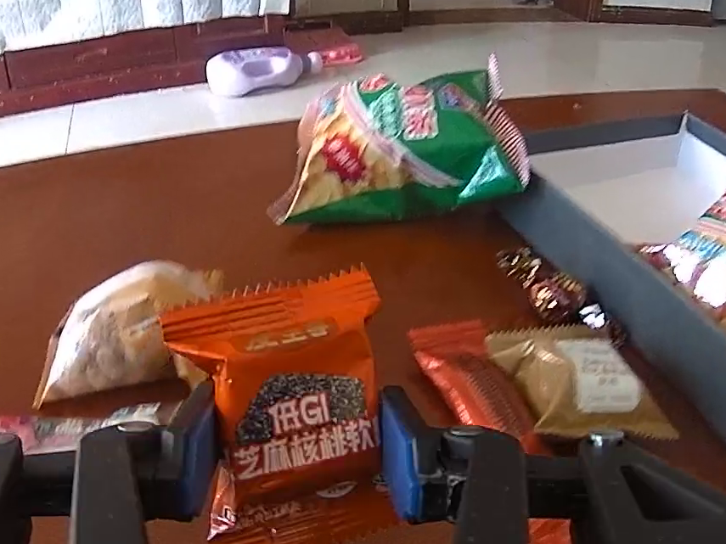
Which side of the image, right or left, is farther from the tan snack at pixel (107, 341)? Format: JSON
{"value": "right"}
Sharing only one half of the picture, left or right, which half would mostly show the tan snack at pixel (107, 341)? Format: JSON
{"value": "left"}
